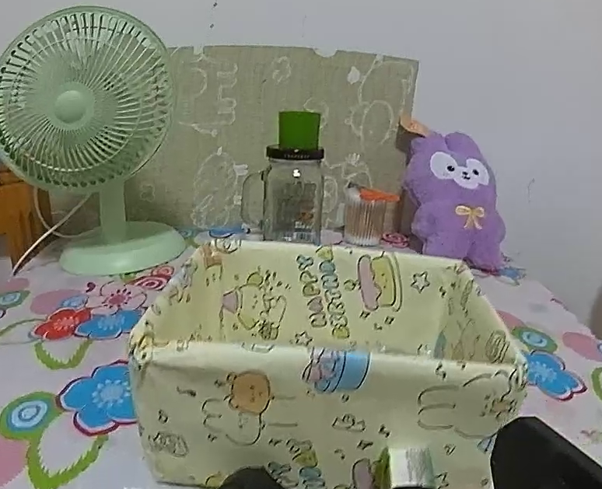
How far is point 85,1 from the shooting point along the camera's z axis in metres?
0.607

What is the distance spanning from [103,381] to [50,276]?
27.0cm

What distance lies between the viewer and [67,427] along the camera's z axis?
0.934 feet

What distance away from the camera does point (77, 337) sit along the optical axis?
405 millimetres

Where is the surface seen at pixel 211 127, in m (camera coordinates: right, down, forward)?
(-0.129, -0.180, 0.696)

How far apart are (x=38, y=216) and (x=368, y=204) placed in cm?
48.9

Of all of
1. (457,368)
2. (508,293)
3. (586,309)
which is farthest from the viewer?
(586,309)

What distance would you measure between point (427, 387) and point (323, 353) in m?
0.050

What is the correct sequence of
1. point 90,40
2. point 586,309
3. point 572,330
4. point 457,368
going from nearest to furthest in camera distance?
1. point 457,368
2. point 90,40
3. point 572,330
4. point 586,309

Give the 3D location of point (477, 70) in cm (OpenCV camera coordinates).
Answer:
(27.1, -29.2, 69.5)

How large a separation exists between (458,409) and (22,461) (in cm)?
26.7

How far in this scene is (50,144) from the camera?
18.03 inches

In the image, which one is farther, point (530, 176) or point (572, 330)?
point (530, 176)

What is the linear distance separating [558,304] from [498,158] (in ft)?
0.966

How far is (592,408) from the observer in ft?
1.091

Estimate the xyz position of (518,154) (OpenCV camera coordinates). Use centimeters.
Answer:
(35.7, -17.0, 74.2)

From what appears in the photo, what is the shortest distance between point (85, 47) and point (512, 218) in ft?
2.258

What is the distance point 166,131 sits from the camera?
0.511 metres

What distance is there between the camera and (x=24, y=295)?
1.624ft

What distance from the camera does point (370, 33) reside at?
669mm

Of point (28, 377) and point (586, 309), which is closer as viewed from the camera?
point (28, 377)

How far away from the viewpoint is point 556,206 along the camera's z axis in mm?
772
